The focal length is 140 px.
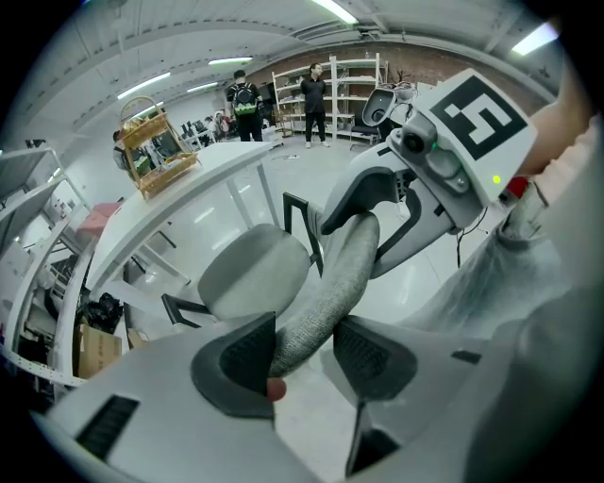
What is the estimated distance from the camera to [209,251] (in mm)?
1185

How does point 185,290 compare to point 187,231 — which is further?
point 187,231

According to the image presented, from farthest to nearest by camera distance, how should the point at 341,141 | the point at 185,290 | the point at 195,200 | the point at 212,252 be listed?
1. the point at 341,141
2. the point at 212,252
3. the point at 185,290
4. the point at 195,200

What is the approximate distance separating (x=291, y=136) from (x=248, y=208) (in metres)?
3.483

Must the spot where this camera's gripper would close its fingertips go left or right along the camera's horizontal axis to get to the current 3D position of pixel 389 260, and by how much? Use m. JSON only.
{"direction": "right", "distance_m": 0.077}

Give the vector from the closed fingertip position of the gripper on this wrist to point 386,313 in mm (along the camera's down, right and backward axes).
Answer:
(387, 511, -646)

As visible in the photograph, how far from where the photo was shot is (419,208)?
108 millimetres

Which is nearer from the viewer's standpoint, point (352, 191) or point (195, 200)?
point (352, 191)

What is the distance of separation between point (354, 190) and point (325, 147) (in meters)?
3.205

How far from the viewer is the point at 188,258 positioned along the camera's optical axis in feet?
3.774

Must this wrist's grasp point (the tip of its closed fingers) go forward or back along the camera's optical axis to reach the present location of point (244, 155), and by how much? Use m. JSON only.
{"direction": "forward", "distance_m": 0.316}

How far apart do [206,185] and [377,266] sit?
1.684 ft

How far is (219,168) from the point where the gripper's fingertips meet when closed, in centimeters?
48.5

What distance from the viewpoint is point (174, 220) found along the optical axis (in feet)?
5.265

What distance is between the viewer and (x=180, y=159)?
1.180ft

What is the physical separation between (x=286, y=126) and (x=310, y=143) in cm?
187.5

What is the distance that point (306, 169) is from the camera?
201.1 cm

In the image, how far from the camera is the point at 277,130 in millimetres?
2944

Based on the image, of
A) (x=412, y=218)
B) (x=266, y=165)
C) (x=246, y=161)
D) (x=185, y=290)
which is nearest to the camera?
(x=412, y=218)

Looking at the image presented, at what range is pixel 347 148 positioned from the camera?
8.306ft

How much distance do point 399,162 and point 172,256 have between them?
72.77 inches

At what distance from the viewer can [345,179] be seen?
0.451ft

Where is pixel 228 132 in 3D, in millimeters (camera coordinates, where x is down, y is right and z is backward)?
(-3925, -2626, -3933)

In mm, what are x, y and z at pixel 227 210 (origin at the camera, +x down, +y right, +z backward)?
(-384, -894, -1553)

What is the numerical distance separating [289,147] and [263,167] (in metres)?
2.935

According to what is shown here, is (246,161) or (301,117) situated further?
(301,117)

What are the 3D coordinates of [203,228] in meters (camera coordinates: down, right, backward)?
(-0.160, -1.117, -1.397)
